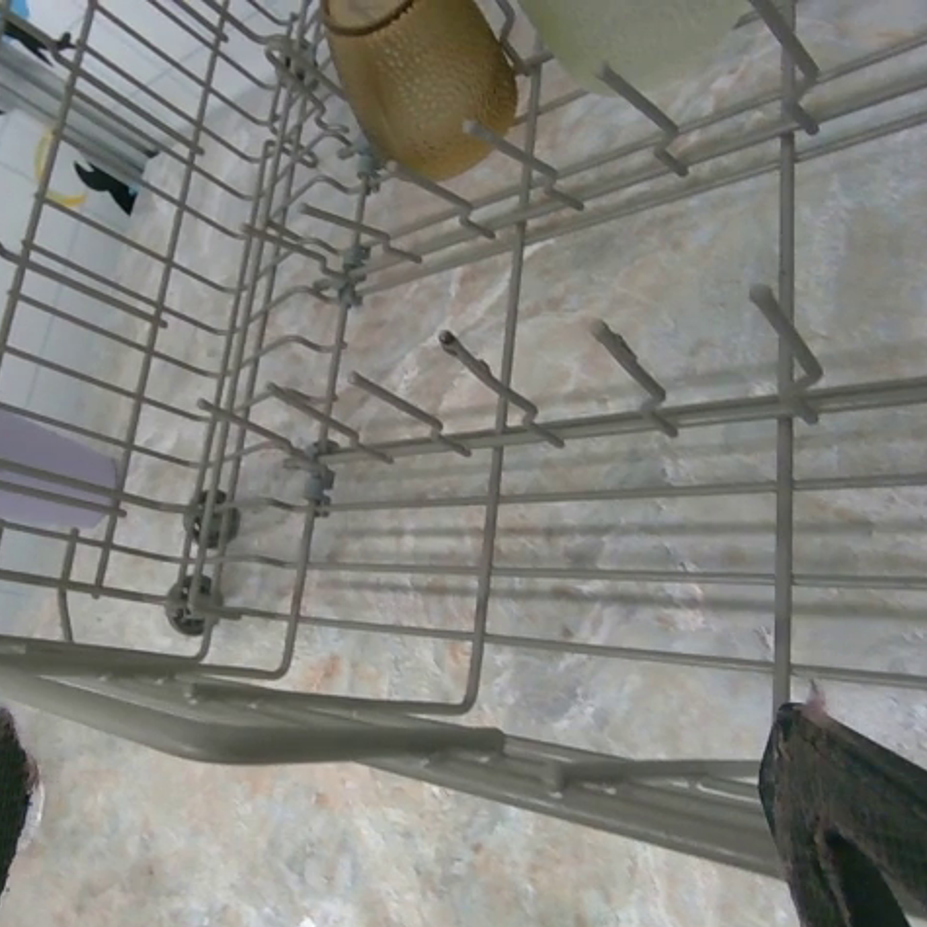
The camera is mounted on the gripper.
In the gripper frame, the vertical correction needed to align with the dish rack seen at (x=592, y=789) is 3.2 cm down.
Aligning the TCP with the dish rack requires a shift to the right.
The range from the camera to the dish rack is 12.8 cm.
